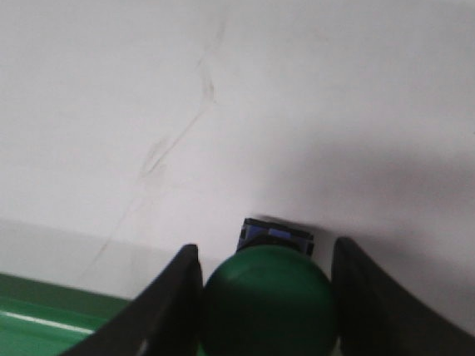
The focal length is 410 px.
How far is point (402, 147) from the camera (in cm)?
18.7
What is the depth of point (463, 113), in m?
0.187
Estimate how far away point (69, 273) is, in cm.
18.6
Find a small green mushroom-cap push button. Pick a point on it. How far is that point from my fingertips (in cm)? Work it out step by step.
Where the fingertips would meet: at (274, 274), depth ~ 11.7 cm
Small green mushroom-cap push button: at (269, 309), depth ~ 10.1 cm
Ahead = object depth - fingertip depth = 10.1 - 11.7 = -1.6 cm
Right of the fingertips ~ -0.2 cm
Down from the fingertips ~ 0.4 cm
Total distance = sqrt(ahead**2 + right**2 + down**2) = sqrt((-1.6)**2 + (-0.2)**2 + 0.4**2) = 1.7 cm
